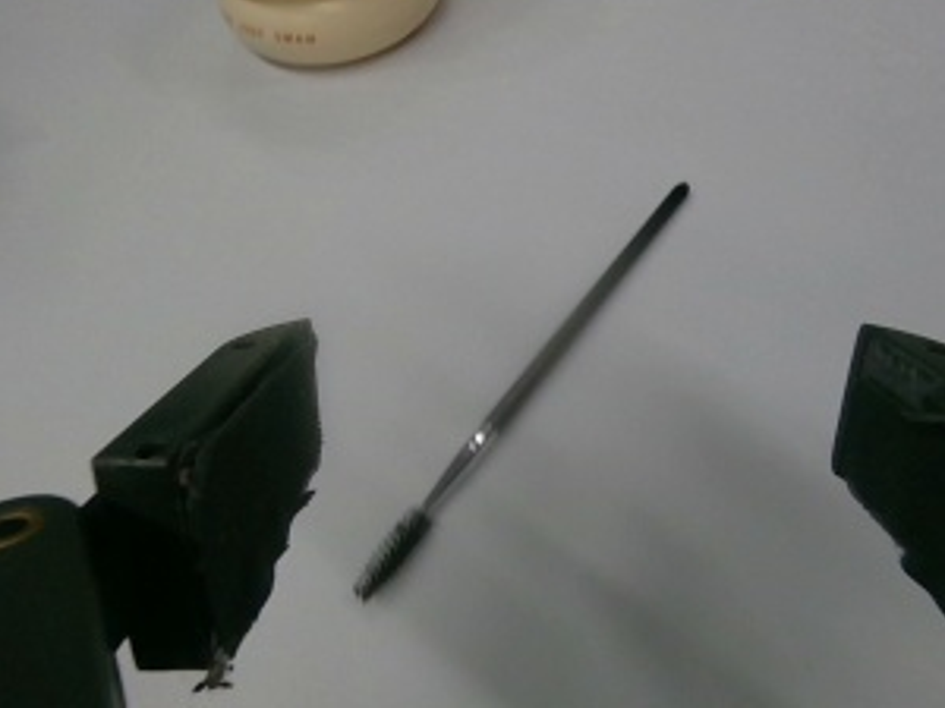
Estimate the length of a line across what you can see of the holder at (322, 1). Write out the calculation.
Actual span ≈ 9.0 cm
Edges: (222, 11), (433, 11)
Apparent span = 433 - 222 = 211 px
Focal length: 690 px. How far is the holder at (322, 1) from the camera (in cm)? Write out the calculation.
Depth = focal length × actual span / apparent span = 690 × 9.0 / 211 = 29.4 cm
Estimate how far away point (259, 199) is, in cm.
26.4
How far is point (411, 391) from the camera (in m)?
0.212
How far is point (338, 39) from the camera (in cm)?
28.4
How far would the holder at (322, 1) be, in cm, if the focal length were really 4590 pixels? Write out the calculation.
Depth = focal length × actual span / apparent span = 4590 × 9.0 / 211 = 195.8 cm
